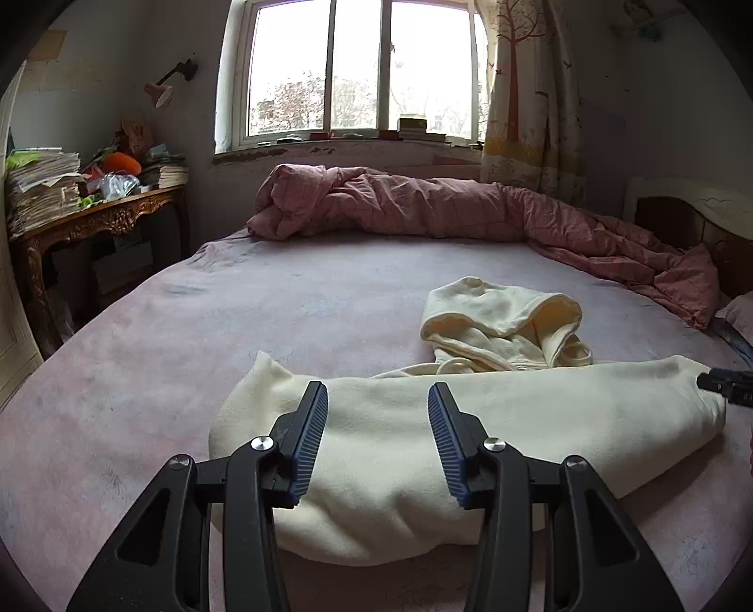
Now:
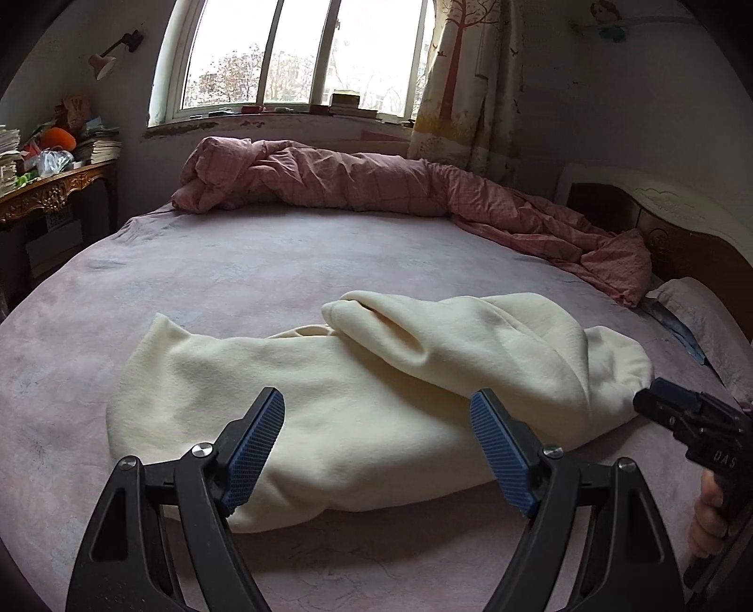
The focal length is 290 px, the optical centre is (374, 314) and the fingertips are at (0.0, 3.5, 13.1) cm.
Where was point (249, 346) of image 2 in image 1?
[359, 386]
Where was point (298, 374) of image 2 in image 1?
[411, 413]
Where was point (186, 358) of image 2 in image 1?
[291, 396]
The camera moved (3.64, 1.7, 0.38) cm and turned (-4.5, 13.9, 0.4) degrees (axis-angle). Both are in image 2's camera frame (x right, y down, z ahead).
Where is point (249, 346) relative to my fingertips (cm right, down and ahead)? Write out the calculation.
In image 1: (359, 386)
Lens distortion: too large to triangulate
Depth by eye ~ 21.9 cm
Right of the camera ~ -10.2 cm
Down from the camera ~ 2.6 cm
From the fingertips = (right, down, depth) - fingertips = (-10.2, 2.6, 21.9) - (0.0, 3.5, 13.1) = (-10.2, -0.9, 8.8) cm
Would the fingertips close on that exact spot? no
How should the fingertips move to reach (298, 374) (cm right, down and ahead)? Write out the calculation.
In image 1: (411, 413)
Lens distortion: too large to triangulate
Depth by eye ~ 21.0 cm
Right of the camera ~ -5.7 cm
Down from the camera ~ 4.5 cm
From the fingertips = (right, down, depth) - fingertips = (-5.7, 4.5, 21.0) - (0.0, 3.5, 13.1) = (-5.7, 1.0, 7.9) cm
Would the fingertips close on that exact spot? no
